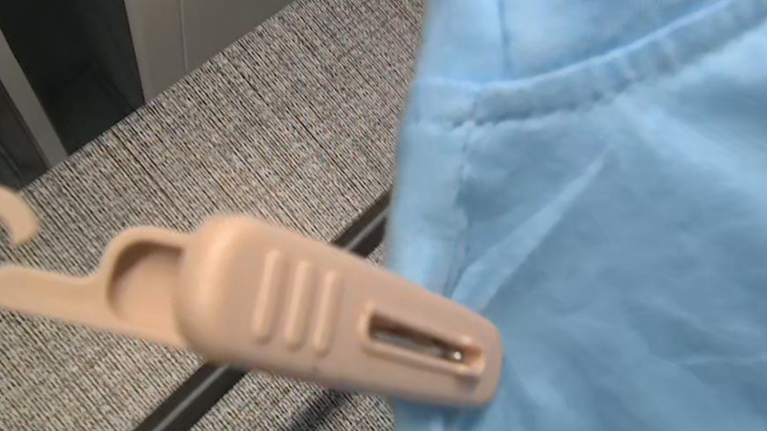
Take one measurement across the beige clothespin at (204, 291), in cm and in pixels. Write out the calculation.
Actual size ≈ 1.6 cm
Endpoints: (191, 350), (221, 216)
Size in the image = √((221 - 191)² + (350 - 216)²) = 137 px
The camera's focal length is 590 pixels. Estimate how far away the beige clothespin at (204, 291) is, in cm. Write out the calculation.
Distance = focal length · actual size / size in the image = 590 · 1.6 / 137 = 6.9 cm
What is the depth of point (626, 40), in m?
0.104
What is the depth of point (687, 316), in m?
0.102
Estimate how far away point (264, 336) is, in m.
0.075
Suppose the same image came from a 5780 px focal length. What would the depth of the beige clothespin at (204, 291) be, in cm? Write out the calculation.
Distance = focal length · actual size / size in the image = 5780 · 1.6 / 137 = 67.5 cm
